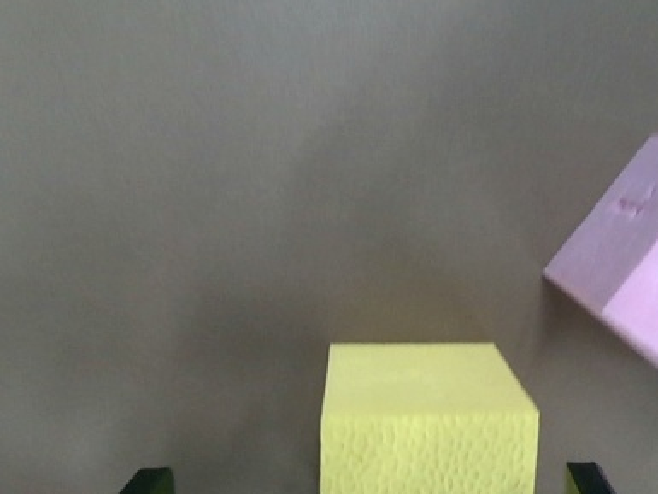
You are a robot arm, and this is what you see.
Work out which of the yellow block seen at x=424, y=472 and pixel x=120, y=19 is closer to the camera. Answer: the yellow block seen at x=424, y=472
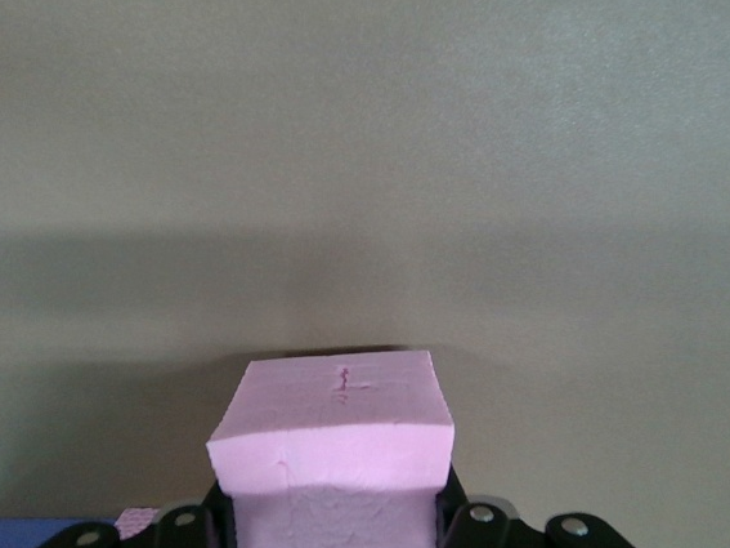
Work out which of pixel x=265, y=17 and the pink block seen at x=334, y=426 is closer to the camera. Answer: the pink block seen at x=334, y=426
